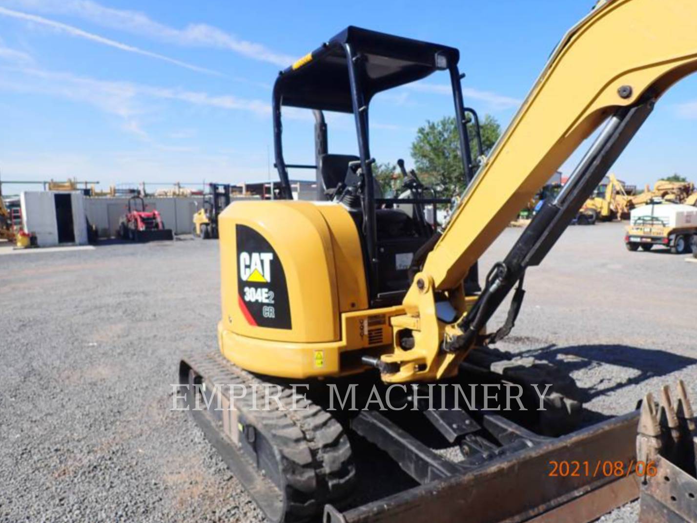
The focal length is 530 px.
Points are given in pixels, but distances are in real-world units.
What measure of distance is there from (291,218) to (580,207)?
1.73m

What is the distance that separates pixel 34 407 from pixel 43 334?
311 centimetres

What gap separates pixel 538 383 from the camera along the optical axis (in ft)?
13.1

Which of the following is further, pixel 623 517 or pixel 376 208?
pixel 376 208

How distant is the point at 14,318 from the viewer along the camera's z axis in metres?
8.84

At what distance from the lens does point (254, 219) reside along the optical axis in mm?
3594

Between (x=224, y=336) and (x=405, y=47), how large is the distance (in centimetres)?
251

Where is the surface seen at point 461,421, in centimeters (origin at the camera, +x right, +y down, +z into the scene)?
(75, 105, 349)

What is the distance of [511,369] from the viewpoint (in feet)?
13.5

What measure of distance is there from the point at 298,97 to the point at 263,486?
3.13 meters

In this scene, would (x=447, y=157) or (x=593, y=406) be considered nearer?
(x=593, y=406)

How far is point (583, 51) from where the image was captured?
8.01 feet

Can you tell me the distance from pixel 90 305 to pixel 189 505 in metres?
7.51

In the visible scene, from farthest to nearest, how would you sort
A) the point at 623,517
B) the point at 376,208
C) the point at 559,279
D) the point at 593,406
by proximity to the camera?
1. the point at 559,279
2. the point at 593,406
3. the point at 376,208
4. the point at 623,517

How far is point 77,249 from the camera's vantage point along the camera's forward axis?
21.3 meters

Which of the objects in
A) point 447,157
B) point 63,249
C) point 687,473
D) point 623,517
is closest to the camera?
point 687,473

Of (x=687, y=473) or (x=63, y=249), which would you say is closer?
(x=687, y=473)

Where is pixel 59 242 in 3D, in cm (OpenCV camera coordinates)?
(-1296, -83, 2374)

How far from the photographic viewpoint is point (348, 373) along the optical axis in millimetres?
3551

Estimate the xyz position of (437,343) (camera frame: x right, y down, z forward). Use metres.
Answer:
(0.55, 0.51, 3.29)

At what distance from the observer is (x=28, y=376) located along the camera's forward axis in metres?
5.83

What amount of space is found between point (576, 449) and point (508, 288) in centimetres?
103

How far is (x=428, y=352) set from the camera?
3.33m
